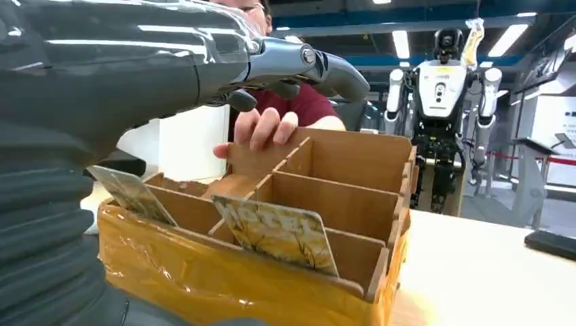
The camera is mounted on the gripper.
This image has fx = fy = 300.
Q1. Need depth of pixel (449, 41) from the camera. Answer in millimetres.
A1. It's roughly 1908 millimetres from the lens.

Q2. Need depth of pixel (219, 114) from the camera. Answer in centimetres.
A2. That's 71.3 centimetres.

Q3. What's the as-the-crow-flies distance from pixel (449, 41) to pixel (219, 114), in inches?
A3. About 72.5 inches.

